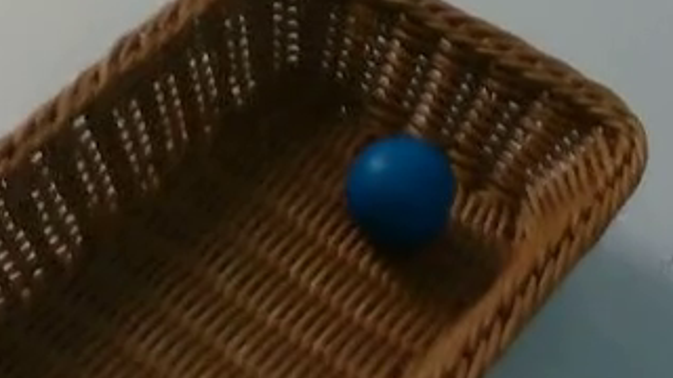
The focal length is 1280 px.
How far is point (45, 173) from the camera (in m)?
0.503
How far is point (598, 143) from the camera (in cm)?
51.9
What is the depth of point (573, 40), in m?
0.643
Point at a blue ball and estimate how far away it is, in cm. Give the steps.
Location: (402, 183)
Endpoints: (401, 135), (401, 248)
Size in pixels = 248 - 135 = 113 px
Real size ≈ 4.7 cm
Depth = focal length × real size / size in pixels = 1280 × 4.7 / 113 = 53.2 cm
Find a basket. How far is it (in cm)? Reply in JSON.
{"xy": [135, 320], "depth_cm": 51.9}
